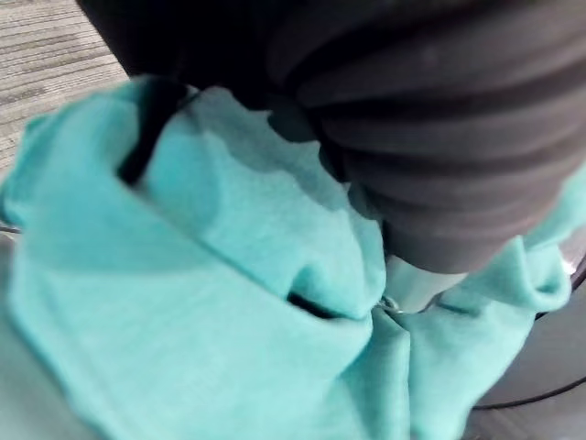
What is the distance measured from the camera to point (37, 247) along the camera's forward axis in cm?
5.0

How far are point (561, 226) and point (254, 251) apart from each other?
8.6 centimetres

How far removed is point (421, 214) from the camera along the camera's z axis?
0.06m

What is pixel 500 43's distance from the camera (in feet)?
0.11

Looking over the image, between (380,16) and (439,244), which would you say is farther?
(439,244)

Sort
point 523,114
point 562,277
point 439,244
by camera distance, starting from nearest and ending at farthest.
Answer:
point 523,114 → point 439,244 → point 562,277

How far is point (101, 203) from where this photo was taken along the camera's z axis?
0.05m

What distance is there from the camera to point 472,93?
40 millimetres

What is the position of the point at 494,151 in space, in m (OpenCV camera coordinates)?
(0.032, -0.013, 0.045)

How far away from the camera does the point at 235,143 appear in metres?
0.06

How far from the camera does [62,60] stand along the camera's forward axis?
495 millimetres

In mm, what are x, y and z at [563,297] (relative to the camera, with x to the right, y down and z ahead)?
(85, 22, 89)

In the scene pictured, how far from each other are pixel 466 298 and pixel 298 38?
0.09 m

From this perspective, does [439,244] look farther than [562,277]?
No

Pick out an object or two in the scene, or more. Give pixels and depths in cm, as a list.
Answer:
- cloth [183, 303]: 5.5 cm

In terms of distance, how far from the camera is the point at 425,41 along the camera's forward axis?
3.7 centimetres

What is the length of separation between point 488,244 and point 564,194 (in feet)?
0.10

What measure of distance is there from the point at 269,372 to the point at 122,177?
53mm
